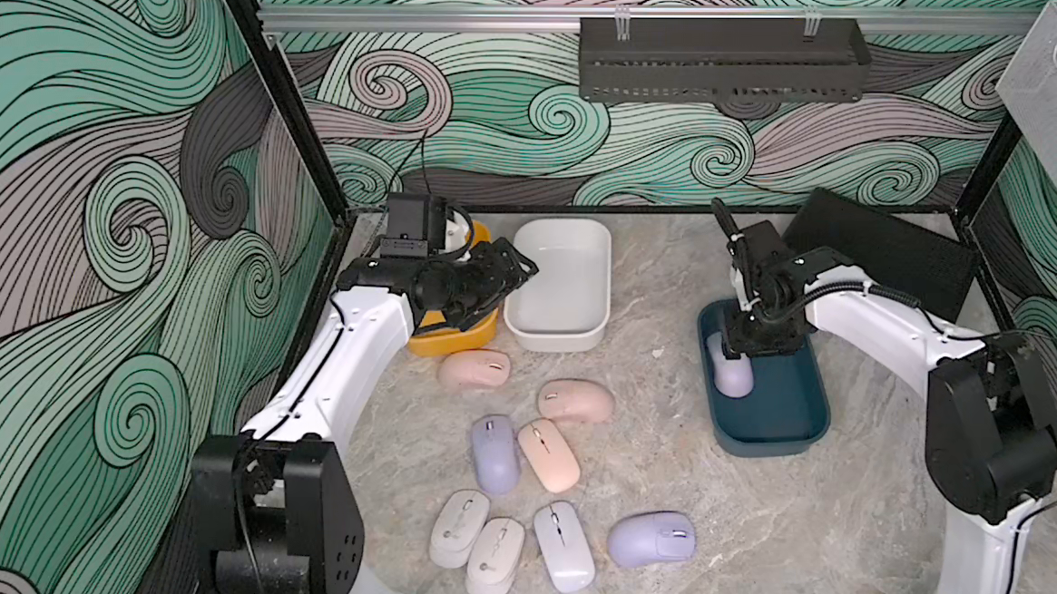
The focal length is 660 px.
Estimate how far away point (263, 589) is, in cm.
45.0
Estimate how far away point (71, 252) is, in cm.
67.8
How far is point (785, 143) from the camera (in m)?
1.18
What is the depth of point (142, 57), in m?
0.77
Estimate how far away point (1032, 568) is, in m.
0.83
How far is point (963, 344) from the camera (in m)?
0.55
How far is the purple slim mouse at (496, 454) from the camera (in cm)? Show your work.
True size ≈ 10.5 cm
Edge pixels: (496, 415), (496, 494)
Apparent size = 494 - 415 = 79 px
Distance from the camera = focal length * true size / apparent size = 660 * 10.5 / 79 = 87.7 cm
